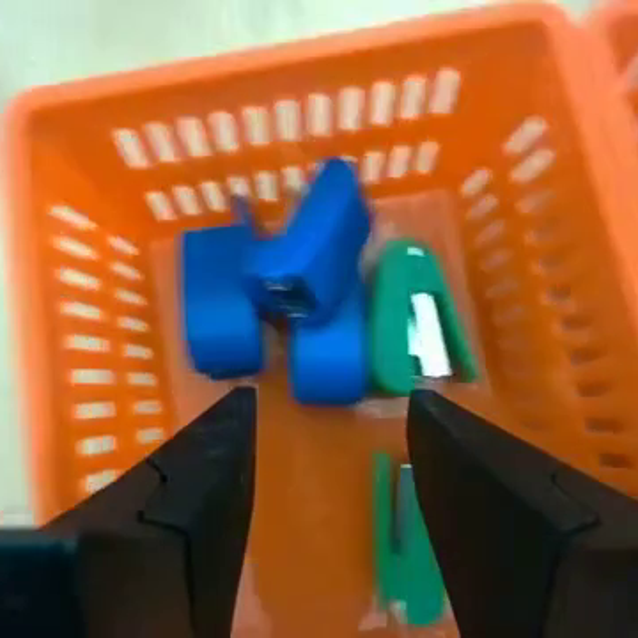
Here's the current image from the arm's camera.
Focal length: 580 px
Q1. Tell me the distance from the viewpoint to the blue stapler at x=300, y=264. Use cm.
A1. About 12.2 centimeters

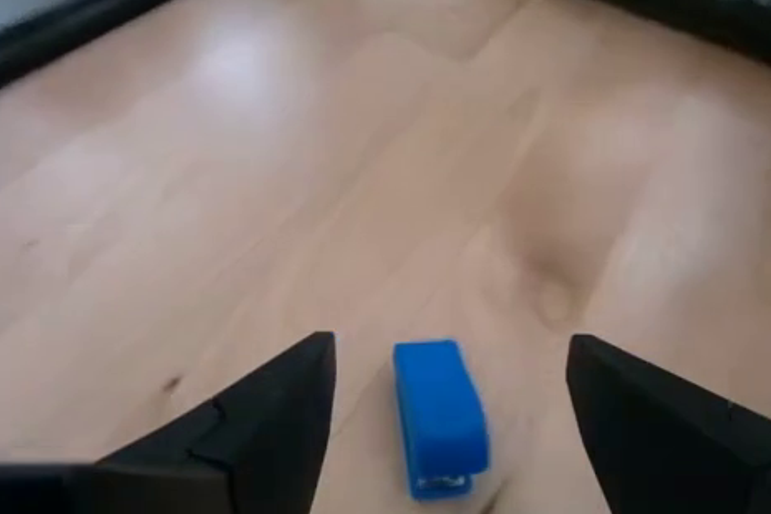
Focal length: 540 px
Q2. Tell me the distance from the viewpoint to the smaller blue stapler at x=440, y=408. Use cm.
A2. About 12.7 centimeters

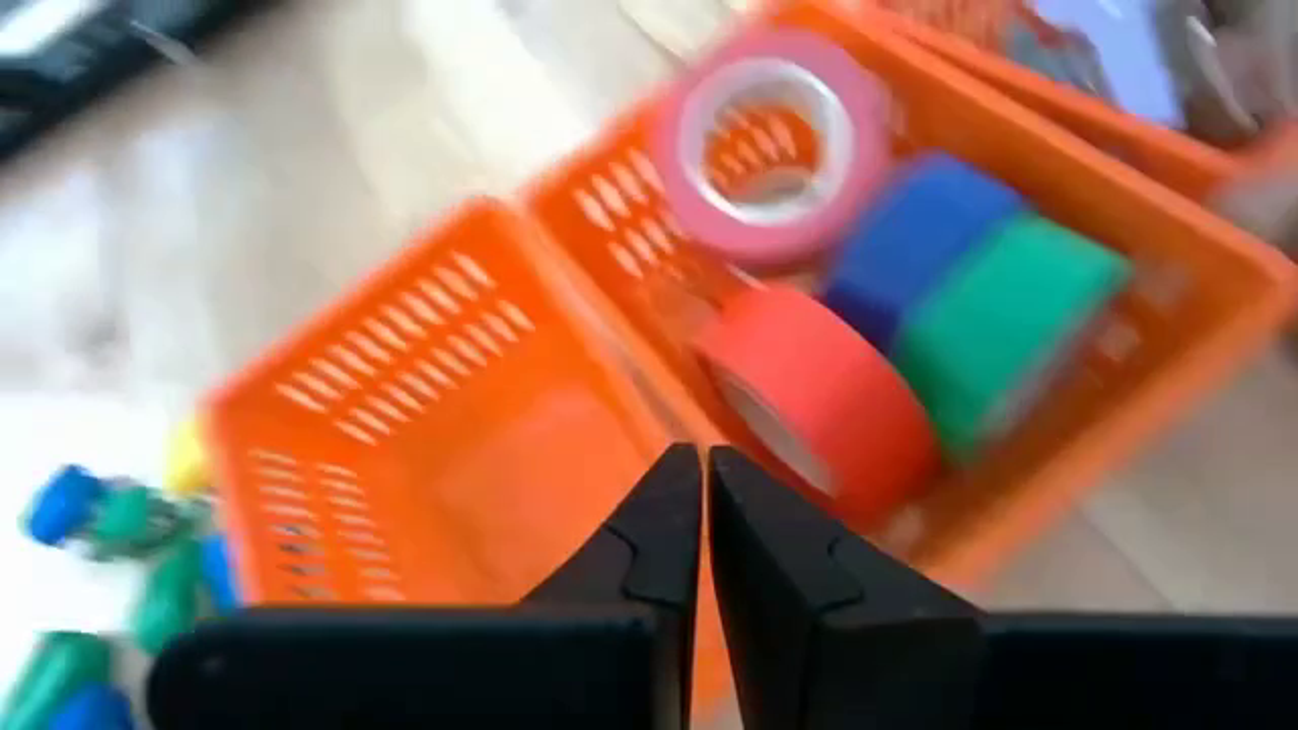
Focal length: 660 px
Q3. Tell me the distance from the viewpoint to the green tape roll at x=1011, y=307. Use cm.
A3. About 13.4 centimeters

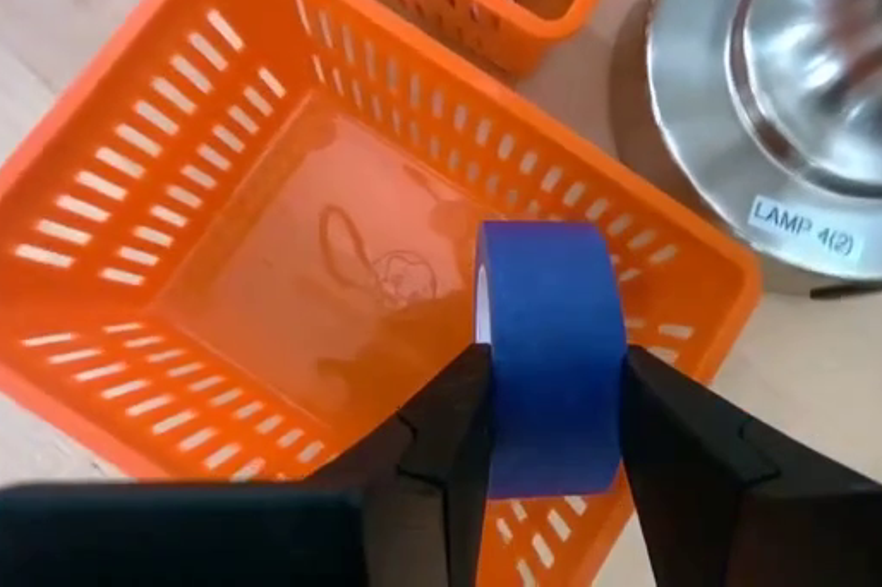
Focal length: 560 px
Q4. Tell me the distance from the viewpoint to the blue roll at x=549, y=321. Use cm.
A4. About 9.7 centimeters

